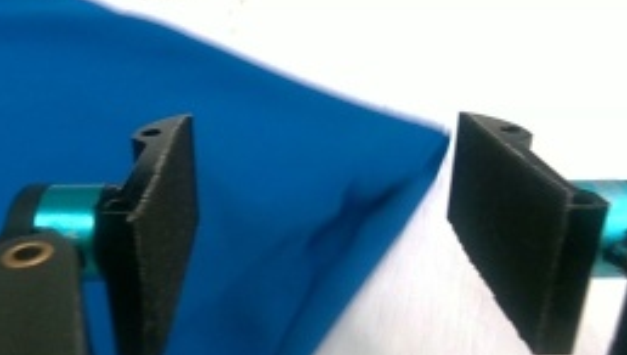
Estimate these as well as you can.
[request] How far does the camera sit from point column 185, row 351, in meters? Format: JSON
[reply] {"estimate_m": 0.149}
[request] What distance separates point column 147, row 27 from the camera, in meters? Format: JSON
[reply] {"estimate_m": 0.224}
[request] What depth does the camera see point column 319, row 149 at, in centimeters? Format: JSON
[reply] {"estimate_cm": 18.3}
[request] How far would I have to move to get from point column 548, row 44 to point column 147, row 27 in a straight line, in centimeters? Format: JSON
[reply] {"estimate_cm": 16.7}
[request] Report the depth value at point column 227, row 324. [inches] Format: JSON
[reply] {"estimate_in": 6.0}
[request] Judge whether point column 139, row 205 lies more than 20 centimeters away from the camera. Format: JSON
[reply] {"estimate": false}
